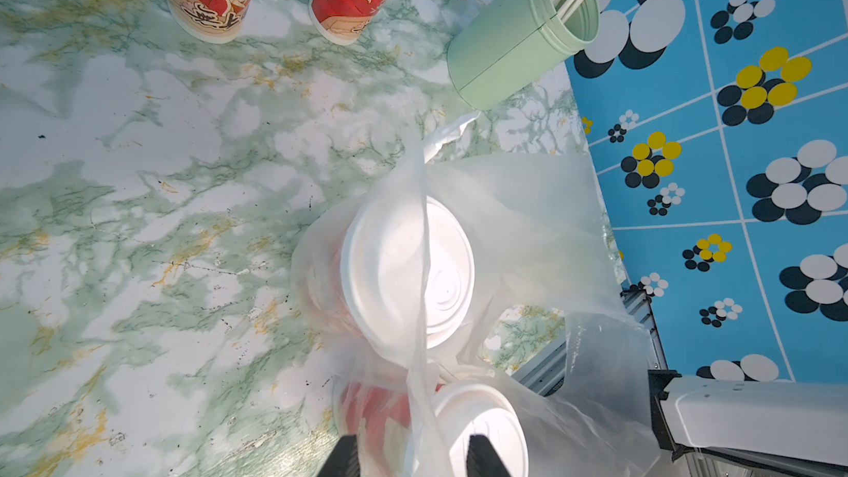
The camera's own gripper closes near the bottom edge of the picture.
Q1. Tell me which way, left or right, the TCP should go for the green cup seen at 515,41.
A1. Looks like right.

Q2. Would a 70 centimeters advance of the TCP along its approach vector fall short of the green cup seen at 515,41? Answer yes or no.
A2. No.

